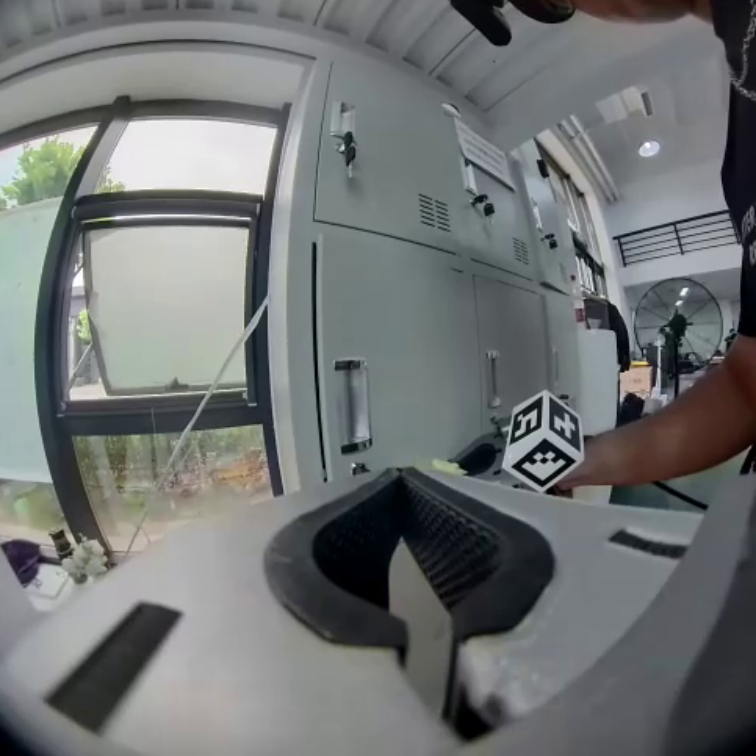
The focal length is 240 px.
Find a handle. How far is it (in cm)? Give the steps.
Position in the image: (356, 370)
Opposite edges: (349, 358), (356, 452)
Span in pixels = sqrt((356 - 349)^2 + (452 - 358)^2) = 94 px
Real span: about 11.2 cm
Depth = focal length * real span / span in pixels = 240 * 11.2 / 94 = 28.6 cm
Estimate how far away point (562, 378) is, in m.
0.628
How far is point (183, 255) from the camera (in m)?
0.770
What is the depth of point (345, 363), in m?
0.266
